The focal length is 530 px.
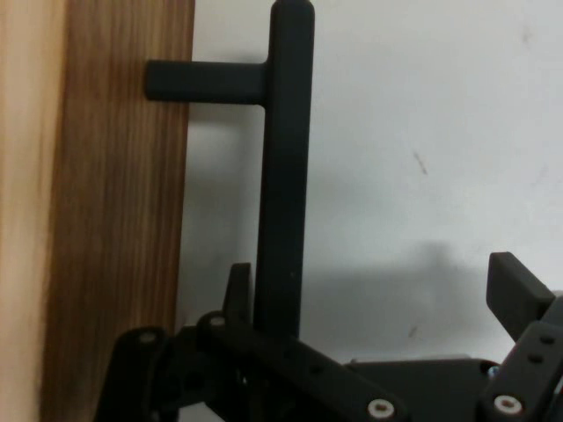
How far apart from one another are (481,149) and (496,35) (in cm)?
4.9

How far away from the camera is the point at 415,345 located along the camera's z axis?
0.715ft

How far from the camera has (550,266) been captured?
0.215 metres

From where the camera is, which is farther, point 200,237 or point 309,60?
point 200,237

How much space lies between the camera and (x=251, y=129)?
0.760ft

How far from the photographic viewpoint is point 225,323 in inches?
5.17

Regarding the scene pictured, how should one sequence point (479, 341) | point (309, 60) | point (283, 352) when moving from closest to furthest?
point (283, 352)
point (309, 60)
point (479, 341)

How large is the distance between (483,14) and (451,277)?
4.37 inches

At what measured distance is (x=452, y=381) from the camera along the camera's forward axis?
0.110 metres

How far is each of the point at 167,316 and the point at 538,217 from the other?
157 millimetres

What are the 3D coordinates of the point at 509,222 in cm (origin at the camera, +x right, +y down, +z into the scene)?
(9.2, 0.5, 21.8)

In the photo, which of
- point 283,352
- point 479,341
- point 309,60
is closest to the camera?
point 283,352

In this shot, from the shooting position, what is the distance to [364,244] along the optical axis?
223 millimetres

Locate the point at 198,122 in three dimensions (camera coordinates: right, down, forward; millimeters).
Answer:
(-37, -39, 235)

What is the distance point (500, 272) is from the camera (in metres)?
0.173

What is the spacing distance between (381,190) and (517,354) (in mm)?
122

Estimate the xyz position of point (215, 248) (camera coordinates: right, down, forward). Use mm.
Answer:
(-28, 16, 229)

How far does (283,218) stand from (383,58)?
10.3 cm

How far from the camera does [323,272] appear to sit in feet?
0.735

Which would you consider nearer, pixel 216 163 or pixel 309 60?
pixel 309 60

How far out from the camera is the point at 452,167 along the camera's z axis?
0.222 meters

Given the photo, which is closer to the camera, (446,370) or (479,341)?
(446,370)

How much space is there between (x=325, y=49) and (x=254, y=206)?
75 mm
